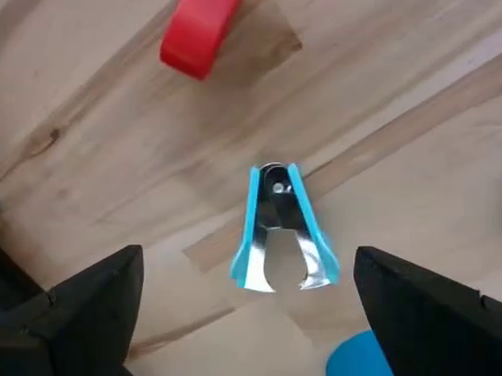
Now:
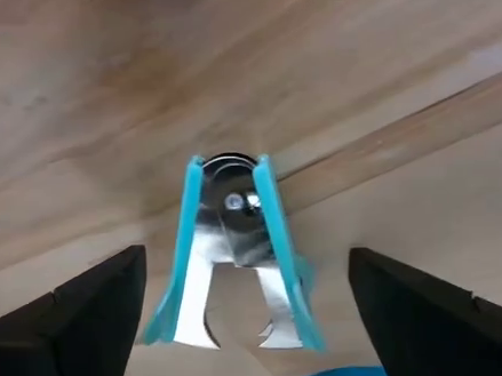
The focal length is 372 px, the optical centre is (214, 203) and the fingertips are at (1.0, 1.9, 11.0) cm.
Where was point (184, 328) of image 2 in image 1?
[251, 278]
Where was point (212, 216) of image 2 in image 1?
[266, 199]
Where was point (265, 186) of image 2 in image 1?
[296, 182]
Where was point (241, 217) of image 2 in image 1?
[283, 198]
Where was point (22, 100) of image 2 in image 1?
[155, 142]
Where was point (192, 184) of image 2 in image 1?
[254, 179]
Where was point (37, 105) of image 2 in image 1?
[163, 145]
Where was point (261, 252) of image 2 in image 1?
[297, 220]
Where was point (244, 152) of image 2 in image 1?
[282, 161]
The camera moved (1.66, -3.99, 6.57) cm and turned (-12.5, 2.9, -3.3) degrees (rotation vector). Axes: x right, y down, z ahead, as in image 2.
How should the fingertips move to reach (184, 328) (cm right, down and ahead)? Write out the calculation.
Same point in image 1: (251, 278)
Lens distortion: small
Corrected for the turn = (251, 278) rotated by (12.5, -2.9, 3.3) degrees = (229, 197)
Parallax in y = 197 - 328 = -131 px
Pixels from centre = 197 - 203 = -6 px
Depth = (focal length × move down - pixels from centre × move ahead) / parallax = (372 × (-3.99) - (-6) × 6.57) / (-131) = (-1484.28 - (-39.42)) / (-131) = -1444.86 / (-131) = 11.0 cm
Right of the camera = (x - centre x) × depth / focal length = (184 - 214) × 11.0 / 372 = -0.9 cm
Down from the camera = (y - centre y) × depth / focal length = (328 - 203) × 11.0 / 372 = 3.7 cm
From the fingertips = (right, down, depth) - fingertips = (-0.9, 3.7, 11.0) - (1.0, 1.9, 11.0) = (-1.9, 1.8, 0.0) cm
Would closing now pinch that exact spot? maybe
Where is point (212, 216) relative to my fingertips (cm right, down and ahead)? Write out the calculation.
Same point in image 1: (266, 199)
Lens distortion: small
Corrected for the turn = (266, 199) rotated by (12.5, -2.9, 3.3) degrees = (250, 119)
Parallax in y = 119 - 216 = -97 px
Pixels from centre = 119 - 203 = -84 px
Depth = (focal length × move down - pixels from centre × move ahead) / parallax = (372 × (-3.99) - (-84) × 6.57) / (-97) = (-1484.28 - (-551.88)) / (-97) = -932.4 / (-97) = 9.6 cm
Right of the camera = (x - centre x) × depth / focal length = (212 - 214) × 9.6 / 372 = -0.1 cm
Down from the camera = (y - centre y) × depth / focal length = (216 - 203) × 9.6 / 372 = 0.3 cm
From the fingertips = (right, down, depth) - fingertips = (-0.1, 0.3, 9.6) - (1.0, 1.9, 11.0) = (-1.1, -1.6, -1.4) cm
Would closing now pinch that exact spot? no
